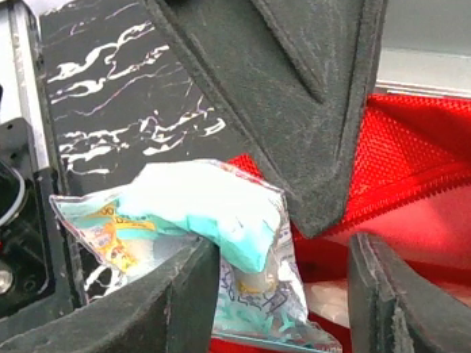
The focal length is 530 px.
| range to the teal plastic packet at (218, 238) from gripper tips | 0.024 m |
